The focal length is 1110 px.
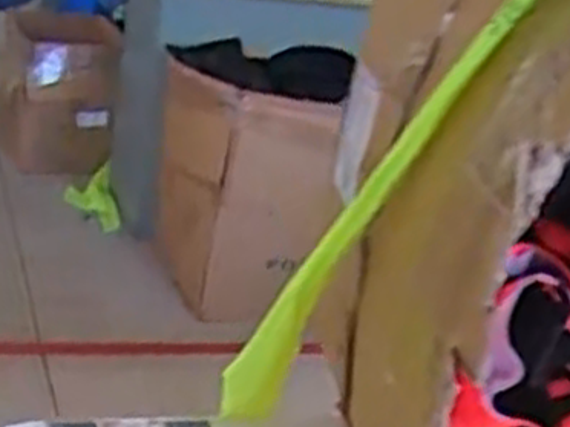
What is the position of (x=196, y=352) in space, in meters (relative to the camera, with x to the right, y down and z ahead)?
(-0.199, 0.315, 2.486)

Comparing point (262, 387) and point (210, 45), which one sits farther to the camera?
point (210, 45)

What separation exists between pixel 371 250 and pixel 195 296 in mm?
2057

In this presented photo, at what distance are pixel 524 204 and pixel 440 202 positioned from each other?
130 mm

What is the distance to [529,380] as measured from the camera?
1.941 feet

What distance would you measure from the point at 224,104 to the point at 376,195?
184.2 centimetres

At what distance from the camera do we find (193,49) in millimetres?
2928

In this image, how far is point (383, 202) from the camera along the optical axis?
28.37 inches

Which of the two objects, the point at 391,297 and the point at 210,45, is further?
the point at 210,45

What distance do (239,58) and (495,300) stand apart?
245.8 cm

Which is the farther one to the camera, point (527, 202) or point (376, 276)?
point (376, 276)

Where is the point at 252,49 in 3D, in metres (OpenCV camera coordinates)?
(-0.088, -0.434, 2.957)

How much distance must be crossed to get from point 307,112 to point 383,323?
1894 mm

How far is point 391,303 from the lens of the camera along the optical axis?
711 millimetres

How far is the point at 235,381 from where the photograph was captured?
0.878 meters

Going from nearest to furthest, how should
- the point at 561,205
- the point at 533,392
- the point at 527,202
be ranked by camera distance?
the point at 527,202 → the point at 533,392 → the point at 561,205

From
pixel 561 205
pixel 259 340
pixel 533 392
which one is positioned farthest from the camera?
pixel 259 340

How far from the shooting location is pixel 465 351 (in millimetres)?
571

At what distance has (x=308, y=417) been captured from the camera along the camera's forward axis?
35.71 inches

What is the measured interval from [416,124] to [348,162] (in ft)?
0.738

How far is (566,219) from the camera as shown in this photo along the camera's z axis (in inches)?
28.11

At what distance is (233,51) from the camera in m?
2.955

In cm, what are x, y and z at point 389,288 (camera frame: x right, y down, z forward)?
(6.8, 4.9, 72.2)
